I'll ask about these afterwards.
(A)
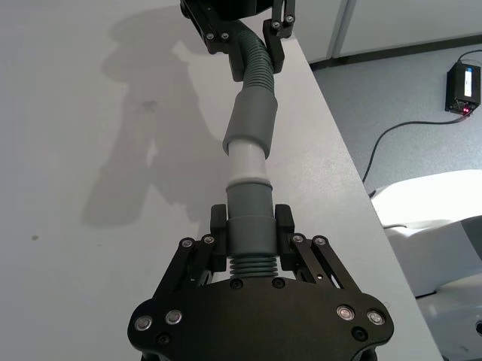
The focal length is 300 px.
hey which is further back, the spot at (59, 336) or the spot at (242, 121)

spot at (59, 336)

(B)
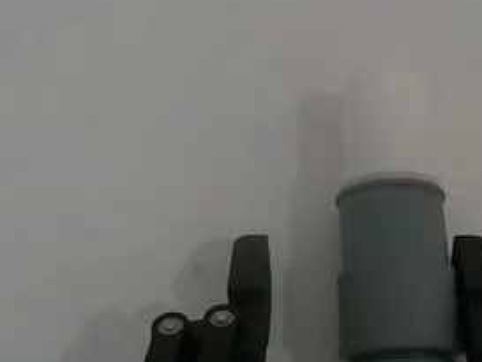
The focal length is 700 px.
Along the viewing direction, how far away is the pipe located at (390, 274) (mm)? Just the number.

146

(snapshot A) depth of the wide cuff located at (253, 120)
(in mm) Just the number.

179

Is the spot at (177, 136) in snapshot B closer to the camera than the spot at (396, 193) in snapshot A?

yes

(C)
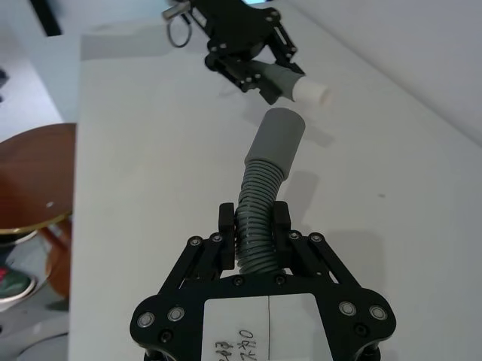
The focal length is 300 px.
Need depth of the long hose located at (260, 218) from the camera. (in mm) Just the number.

163

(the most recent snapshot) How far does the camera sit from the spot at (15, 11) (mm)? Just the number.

694

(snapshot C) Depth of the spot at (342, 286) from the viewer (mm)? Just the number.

113

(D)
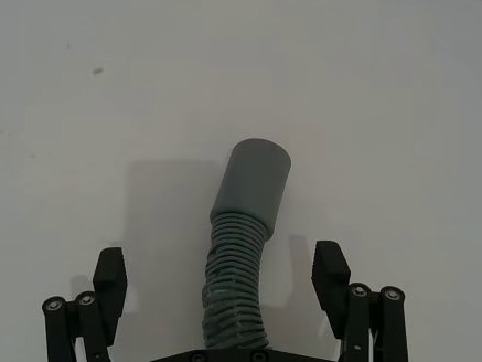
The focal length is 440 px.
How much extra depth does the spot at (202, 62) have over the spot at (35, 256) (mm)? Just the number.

62

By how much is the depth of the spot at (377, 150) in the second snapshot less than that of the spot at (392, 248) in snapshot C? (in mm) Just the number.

100

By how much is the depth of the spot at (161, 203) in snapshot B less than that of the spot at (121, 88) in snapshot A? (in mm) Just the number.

210

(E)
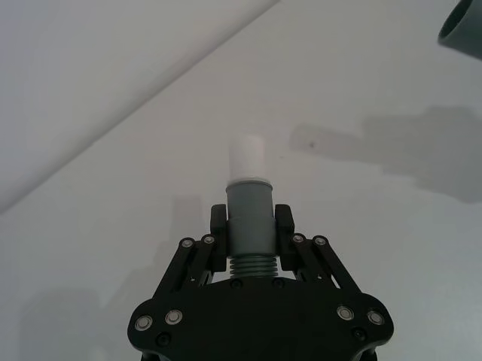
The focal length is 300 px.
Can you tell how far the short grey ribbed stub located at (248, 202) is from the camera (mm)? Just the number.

154

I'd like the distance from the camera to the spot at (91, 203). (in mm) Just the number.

220

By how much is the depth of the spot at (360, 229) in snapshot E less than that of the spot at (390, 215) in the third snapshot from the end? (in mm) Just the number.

86

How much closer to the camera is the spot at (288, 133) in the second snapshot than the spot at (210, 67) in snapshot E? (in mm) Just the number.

106

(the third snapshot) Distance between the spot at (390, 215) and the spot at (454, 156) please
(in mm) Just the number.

117

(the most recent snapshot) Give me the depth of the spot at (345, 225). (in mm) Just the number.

207

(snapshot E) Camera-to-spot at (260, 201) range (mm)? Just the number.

154

